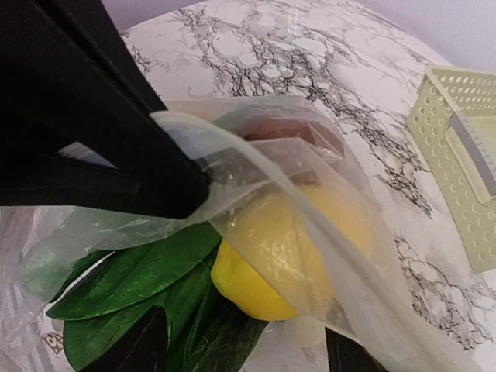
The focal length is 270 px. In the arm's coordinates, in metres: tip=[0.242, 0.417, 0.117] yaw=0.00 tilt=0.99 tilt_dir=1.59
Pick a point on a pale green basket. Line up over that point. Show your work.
Pale green basket: at (462, 93)
Going straight down, the gripper lands at: (245, 319)
Offset right in the picture: about 0.271 m
Offset up in the picture: about 0.212 m
Picture right, in the arm's axes = (cos(yaw), sin(yaw)) = (cos(0.00), sin(0.00)) = (1.000, 0.000)
Picture up, in the arm's axes = (-sin(yaw), cos(yaw)) = (0.000, 1.000)
Move = offset right * picture right + offset up * picture up = 0.271 * (1.000, 0.000) + 0.212 * (0.000, 1.000) = (0.271, 0.212) m
Target = tip + move = (0.242, 0.417) + (0.271, 0.212) = (0.513, 0.629) m
Distance to move = sqrt(0.271^2 + 0.212^2) = 0.344 m
Lined up already (within 0.02 m)? 0.344 >= 0.02, so no
